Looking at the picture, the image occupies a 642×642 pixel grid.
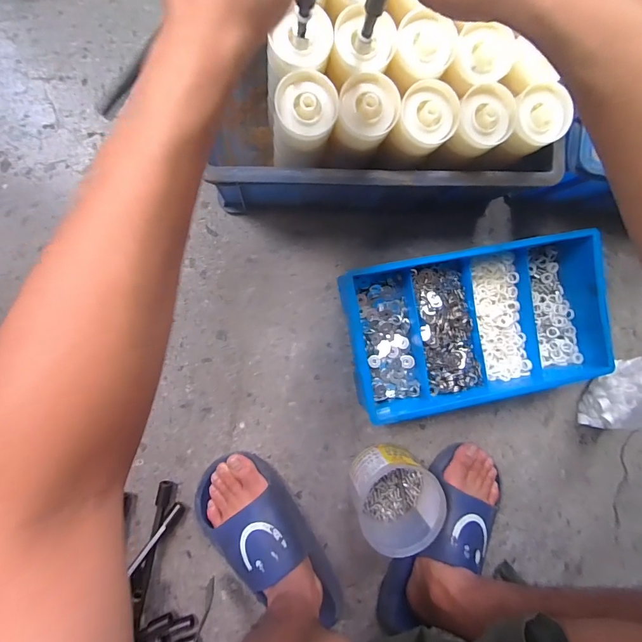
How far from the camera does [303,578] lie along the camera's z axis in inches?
17.99

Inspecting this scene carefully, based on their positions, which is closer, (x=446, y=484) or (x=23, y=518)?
(x=23, y=518)

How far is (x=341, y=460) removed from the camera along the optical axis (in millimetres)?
547

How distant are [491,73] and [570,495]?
0.625 m

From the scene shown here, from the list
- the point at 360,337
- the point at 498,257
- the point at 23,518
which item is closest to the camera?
the point at 23,518

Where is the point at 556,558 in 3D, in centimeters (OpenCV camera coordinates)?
(39.0, 39.3, 60.9)

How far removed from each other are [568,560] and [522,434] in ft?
0.770

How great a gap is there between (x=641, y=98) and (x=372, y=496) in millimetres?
520

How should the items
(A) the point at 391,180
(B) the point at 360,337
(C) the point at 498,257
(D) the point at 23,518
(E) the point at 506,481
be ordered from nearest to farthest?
(D) the point at 23,518, (A) the point at 391,180, (B) the point at 360,337, (C) the point at 498,257, (E) the point at 506,481

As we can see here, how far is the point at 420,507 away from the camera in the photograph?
1.749 feet

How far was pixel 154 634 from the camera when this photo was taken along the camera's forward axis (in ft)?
1.665

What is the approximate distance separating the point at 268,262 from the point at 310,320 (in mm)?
101

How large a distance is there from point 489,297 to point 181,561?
22.79 inches

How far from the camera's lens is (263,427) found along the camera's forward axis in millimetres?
534

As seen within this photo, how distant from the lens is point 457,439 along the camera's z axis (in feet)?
1.856

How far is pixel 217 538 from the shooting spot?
49.6 cm

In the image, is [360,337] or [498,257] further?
[498,257]

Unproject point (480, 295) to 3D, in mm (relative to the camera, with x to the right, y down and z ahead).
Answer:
(225, -35, 519)

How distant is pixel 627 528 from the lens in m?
0.618

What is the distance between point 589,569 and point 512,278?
0.516m

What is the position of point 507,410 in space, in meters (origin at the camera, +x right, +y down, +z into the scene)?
(0.294, 0.141, 0.580)

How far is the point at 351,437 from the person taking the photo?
54.5 cm

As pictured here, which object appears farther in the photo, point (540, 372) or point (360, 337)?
point (540, 372)
